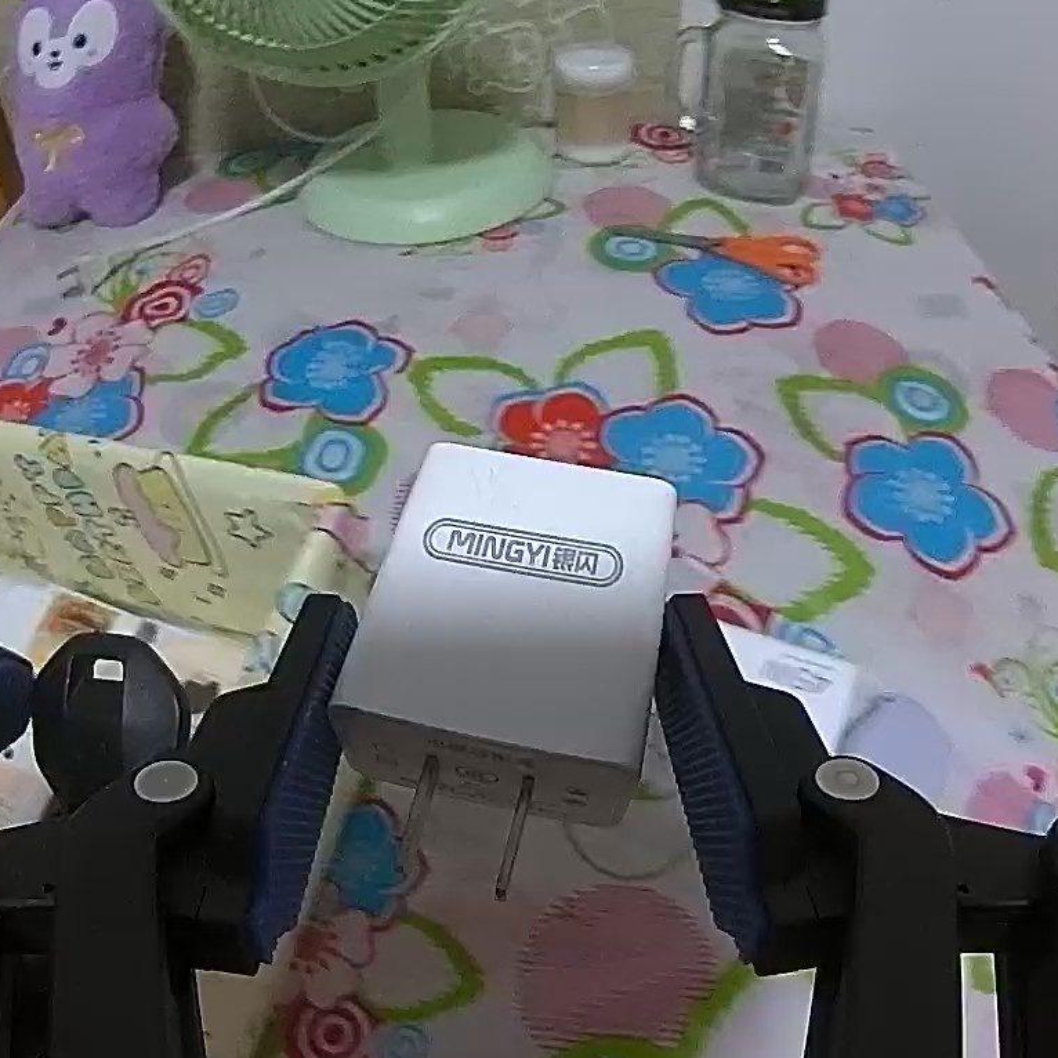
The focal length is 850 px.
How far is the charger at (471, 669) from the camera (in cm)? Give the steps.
True size ≈ 3.8 cm
Opposite edges: (351, 648), (651, 701)
Size in pixels = √((651 − 351)² + (701 − 648)²) = 305 px
Distance = focal length × true size ÷ size in pixels = 850 × 3.8 ÷ 305 = 10.6 cm
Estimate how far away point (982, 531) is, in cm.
32.0
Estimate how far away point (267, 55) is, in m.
0.425
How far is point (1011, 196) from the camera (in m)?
0.680
